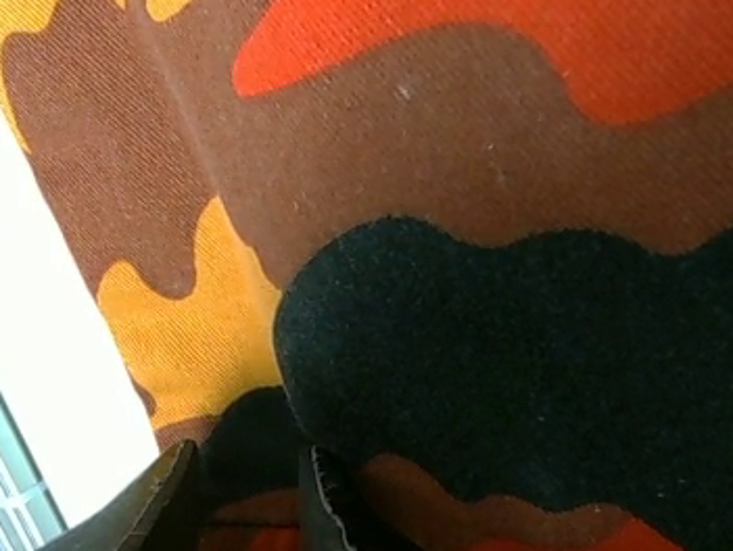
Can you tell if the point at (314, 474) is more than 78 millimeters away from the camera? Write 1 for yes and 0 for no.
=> 1
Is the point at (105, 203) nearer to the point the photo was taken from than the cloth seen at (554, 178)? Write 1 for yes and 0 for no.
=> 0
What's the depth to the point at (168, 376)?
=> Approximately 148 millimeters.
